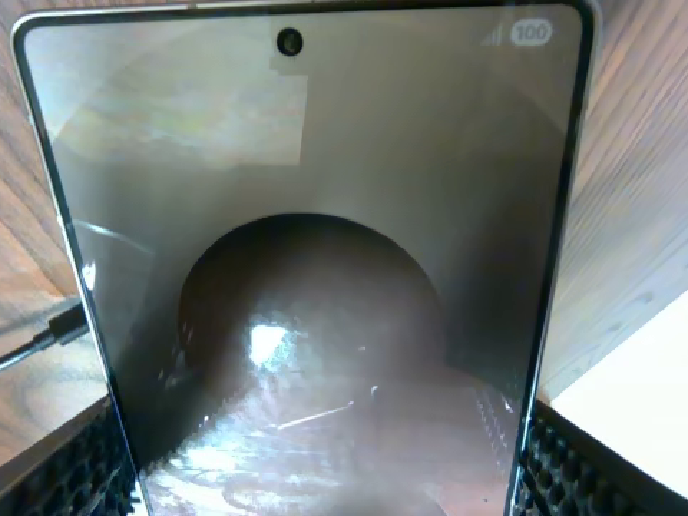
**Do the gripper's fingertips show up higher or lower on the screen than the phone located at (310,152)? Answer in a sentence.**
In the photo, the gripper's fingertips appear lower than the phone located at (310,152).

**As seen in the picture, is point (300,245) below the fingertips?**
No.

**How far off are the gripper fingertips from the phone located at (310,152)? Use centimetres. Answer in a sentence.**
I'd put it at 6 centimeters.

